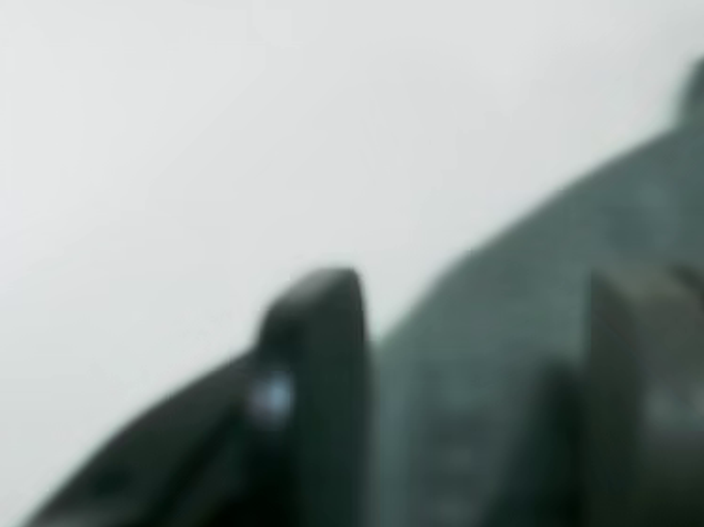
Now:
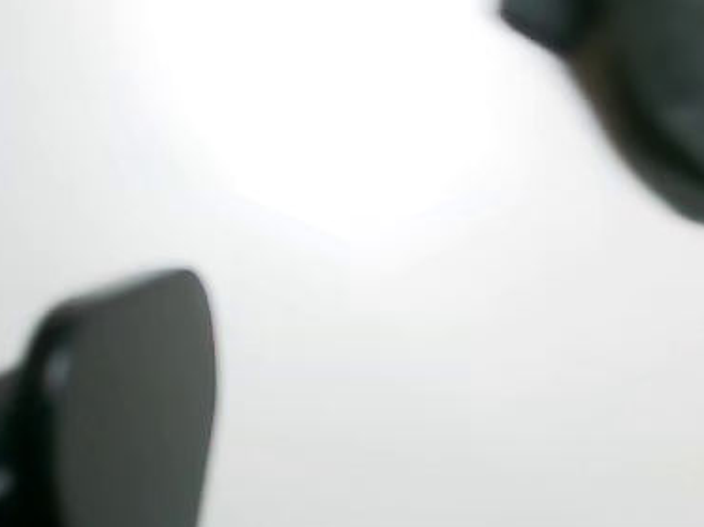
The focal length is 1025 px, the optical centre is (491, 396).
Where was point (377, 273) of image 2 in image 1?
out of view
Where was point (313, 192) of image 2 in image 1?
out of view
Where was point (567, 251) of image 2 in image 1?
out of view
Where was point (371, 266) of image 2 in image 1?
out of view
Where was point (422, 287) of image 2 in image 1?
out of view
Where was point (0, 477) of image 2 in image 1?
on the gripper
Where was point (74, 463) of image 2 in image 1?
on the gripper
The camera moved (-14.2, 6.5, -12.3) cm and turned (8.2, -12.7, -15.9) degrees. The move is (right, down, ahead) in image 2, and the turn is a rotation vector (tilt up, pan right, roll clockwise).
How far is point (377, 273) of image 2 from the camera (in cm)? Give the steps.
Same point in image 1: out of view, so can't triangulate
Depth ≈ 22.5 cm
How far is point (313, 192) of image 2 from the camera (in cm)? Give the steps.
Same point in image 1: out of view, so can't triangulate
Depth ≈ 22.4 cm
